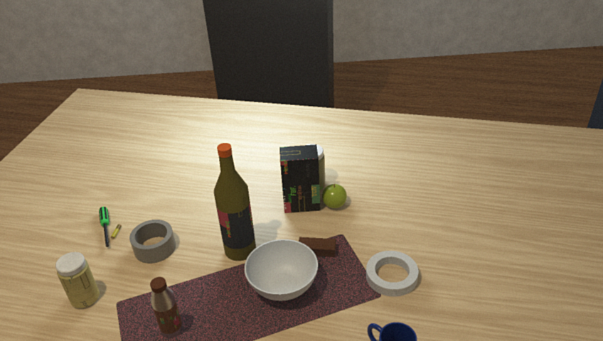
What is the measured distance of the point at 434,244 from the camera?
4.336ft

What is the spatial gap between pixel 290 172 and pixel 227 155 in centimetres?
24.2

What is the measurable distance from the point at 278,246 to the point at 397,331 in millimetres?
342

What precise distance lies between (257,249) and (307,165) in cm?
23.6

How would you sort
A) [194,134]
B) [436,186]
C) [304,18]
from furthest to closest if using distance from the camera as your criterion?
[304,18] > [194,134] > [436,186]

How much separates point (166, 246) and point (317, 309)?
0.388 meters

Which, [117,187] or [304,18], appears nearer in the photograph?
[117,187]

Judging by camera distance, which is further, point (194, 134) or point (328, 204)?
point (194, 134)

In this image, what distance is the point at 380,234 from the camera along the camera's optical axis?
1.356 m

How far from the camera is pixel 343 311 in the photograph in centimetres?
117.9

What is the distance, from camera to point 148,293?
48.84 inches

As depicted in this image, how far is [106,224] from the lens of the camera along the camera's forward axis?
4.617ft

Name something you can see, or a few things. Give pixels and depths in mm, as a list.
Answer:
- bottle (166,308): 1089 mm
- block (321,246): 1297 mm

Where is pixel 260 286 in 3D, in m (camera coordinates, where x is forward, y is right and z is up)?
(1.226, -0.090, -0.255)

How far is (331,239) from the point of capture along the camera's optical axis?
4.309ft

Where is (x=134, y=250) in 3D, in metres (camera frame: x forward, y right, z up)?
(1.305, -0.389, -0.187)

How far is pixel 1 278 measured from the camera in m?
1.298

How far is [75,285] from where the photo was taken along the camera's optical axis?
1167mm
